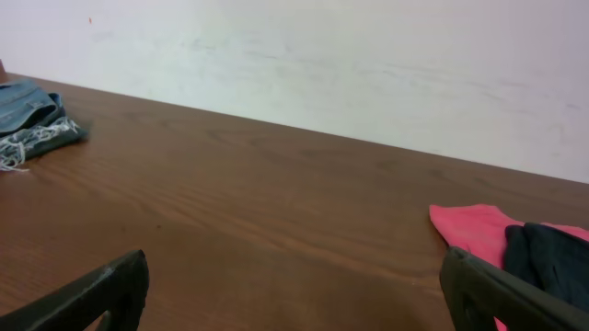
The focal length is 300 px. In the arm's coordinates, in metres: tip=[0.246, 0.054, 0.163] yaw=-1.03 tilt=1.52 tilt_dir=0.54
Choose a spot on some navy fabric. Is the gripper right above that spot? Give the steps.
Navy fabric: pixel (552, 257)
Spot straight below the gripper: below the picture
Offset right in the picture ~ 0.266 m
Offset up in the picture ~ 0.153 m
Picture right, in the arm's axes = (cos(yaw), sin(yaw)) = (cos(-1.03), sin(-1.03)) = (0.515, -0.857)
Picture up, in the arm's axes = (-sin(yaw), cos(yaw)) = (0.857, 0.515)
Move = offset right * picture right + offset up * picture up = 0.266 * (0.515, -0.857) + 0.153 * (0.857, 0.515) = (0.268, -0.149) m
Target = tip + move = (0.246, 0.054) + (0.268, -0.149) = (0.514, -0.095) m
Distance to move = sqrt(0.268**2 + (-0.149)**2) = 0.307 m
Lined up (within 0.02 m)? 0.307 >= 0.02, so no
